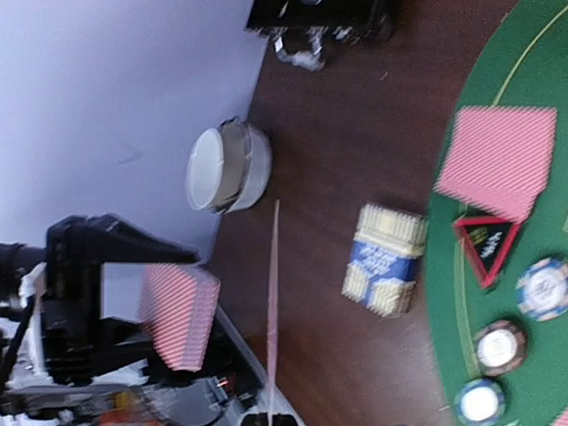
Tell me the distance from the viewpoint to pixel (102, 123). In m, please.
0.573 metres
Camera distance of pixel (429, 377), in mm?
309 millimetres
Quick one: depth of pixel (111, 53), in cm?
53.3 centimetres
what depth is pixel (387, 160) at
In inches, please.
14.8 inches
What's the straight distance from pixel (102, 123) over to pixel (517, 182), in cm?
57.0 centimetres
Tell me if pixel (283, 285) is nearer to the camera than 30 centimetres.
no
